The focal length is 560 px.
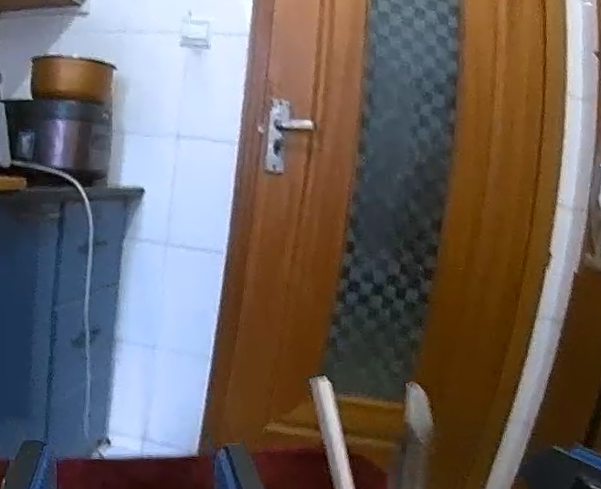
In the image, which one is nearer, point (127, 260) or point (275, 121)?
point (275, 121)

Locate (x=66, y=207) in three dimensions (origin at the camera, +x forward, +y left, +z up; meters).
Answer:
(1.122, 0.491, 0.084)

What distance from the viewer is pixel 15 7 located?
1.440 m

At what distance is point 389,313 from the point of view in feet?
4.795

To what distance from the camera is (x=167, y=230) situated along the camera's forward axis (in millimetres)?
1526

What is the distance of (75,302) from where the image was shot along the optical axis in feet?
4.059

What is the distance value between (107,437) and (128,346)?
0.313 metres

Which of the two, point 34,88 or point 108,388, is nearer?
point 34,88

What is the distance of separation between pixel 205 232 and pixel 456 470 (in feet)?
3.230

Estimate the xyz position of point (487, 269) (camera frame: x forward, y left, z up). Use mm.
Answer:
(1449, -503, -53)

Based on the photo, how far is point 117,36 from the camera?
1.483m

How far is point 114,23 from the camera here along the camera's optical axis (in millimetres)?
1478

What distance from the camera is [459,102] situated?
1411 millimetres

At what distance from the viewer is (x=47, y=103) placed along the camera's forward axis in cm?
125.0

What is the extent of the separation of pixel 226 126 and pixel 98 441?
0.990 metres

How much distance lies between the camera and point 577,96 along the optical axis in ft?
4.605

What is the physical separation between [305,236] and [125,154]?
55.4cm

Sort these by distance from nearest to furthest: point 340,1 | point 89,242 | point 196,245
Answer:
point 89,242
point 340,1
point 196,245

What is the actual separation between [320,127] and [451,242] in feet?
1.455

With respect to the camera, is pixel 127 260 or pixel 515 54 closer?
pixel 515 54

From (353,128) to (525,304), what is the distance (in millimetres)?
649

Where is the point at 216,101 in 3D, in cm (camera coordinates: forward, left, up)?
(148.3, 21.4, 38.6)

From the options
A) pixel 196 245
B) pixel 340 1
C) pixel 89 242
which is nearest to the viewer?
pixel 89 242
